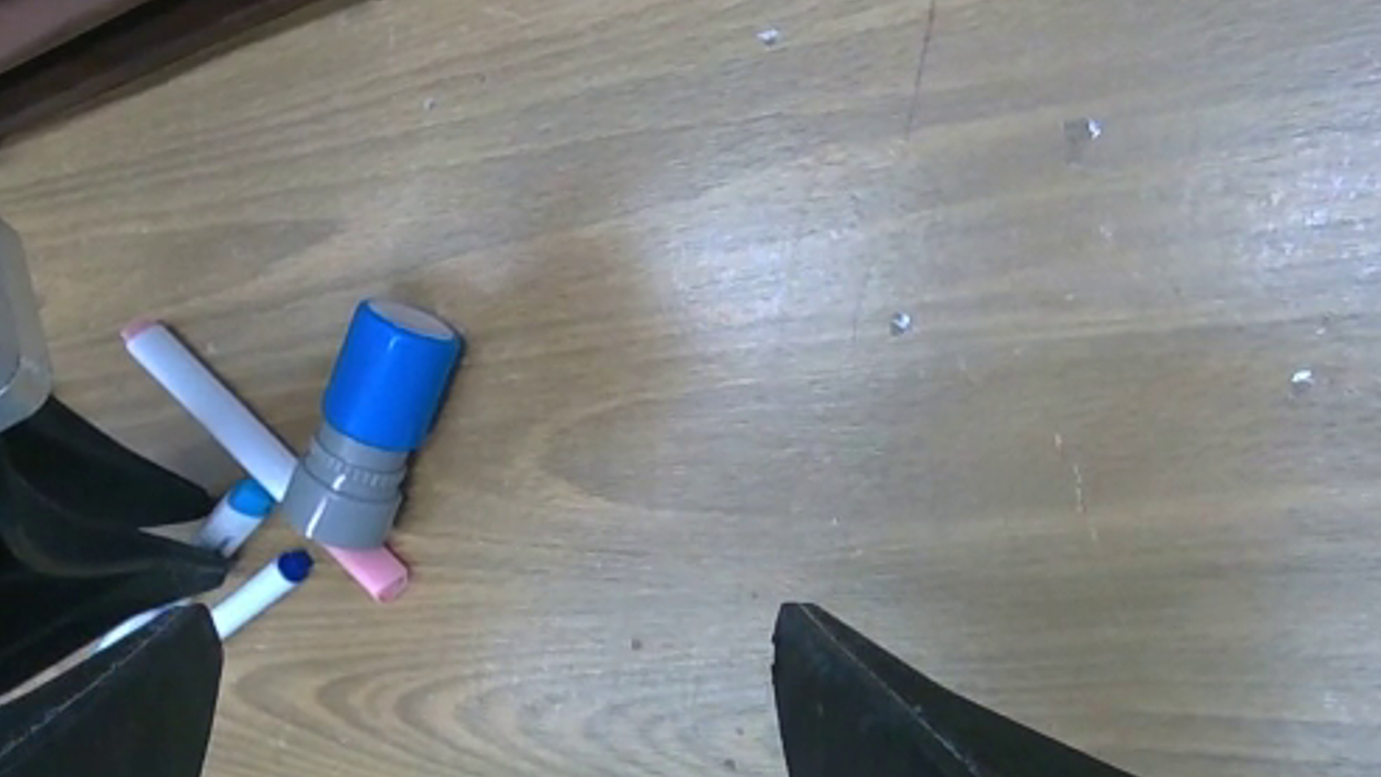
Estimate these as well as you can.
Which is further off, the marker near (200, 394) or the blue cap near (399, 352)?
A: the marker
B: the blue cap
A
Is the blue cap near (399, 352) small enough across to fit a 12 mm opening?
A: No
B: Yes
A
